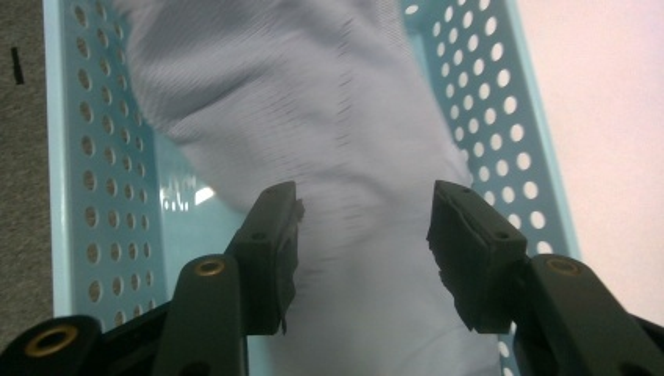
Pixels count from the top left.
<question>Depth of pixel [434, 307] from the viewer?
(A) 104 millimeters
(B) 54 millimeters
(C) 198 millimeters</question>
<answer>(C) 198 millimeters</answer>
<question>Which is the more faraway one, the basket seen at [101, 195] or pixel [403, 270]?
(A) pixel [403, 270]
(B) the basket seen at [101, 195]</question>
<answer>(A) pixel [403, 270]</answer>
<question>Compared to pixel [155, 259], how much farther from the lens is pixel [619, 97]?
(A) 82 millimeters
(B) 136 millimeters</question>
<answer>(A) 82 millimeters</answer>
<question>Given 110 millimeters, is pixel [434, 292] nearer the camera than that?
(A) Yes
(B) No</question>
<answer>(B) No</answer>
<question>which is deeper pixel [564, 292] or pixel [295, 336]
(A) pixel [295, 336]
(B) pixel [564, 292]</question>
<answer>(A) pixel [295, 336]</answer>
